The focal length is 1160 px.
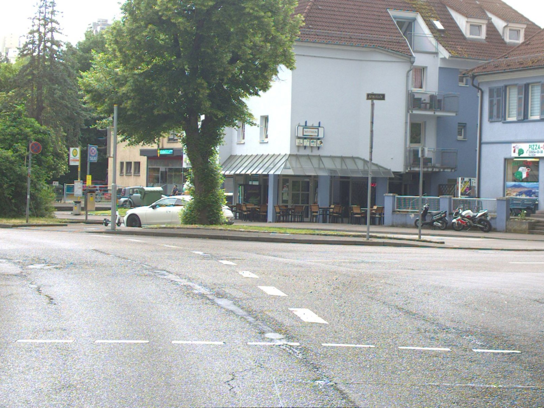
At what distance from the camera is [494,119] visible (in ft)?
180

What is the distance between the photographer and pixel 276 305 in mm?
14648

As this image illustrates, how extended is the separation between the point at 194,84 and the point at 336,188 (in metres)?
21.3

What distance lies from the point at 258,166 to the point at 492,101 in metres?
12.5

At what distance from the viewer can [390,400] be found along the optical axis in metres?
8.31

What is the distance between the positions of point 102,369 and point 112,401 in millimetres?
1470

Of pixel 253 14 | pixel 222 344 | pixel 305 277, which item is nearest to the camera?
pixel 222 344

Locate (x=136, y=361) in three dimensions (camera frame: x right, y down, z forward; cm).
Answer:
(-113, 132, 978)

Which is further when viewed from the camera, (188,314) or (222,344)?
(188,314)

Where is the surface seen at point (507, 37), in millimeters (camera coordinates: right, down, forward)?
(12834, -8987, 63341)

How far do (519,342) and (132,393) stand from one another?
4933mm

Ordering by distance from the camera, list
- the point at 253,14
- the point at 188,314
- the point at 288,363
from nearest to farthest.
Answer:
the point at 288,363
the point at 188,314
the point at 253,14

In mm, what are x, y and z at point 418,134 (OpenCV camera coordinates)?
(7424, -3488, 58881)

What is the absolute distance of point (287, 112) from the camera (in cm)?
5810

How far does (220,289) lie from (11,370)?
7.49m

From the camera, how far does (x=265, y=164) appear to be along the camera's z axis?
58.3 metres

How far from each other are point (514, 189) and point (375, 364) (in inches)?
1766

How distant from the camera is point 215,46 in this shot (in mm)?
36563

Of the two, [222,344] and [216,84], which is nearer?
[222,344]

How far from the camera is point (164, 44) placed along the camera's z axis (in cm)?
3815

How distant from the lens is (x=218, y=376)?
9.03 meters

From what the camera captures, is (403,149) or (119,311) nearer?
(119,311)

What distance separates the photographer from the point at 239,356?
1023 centimetres
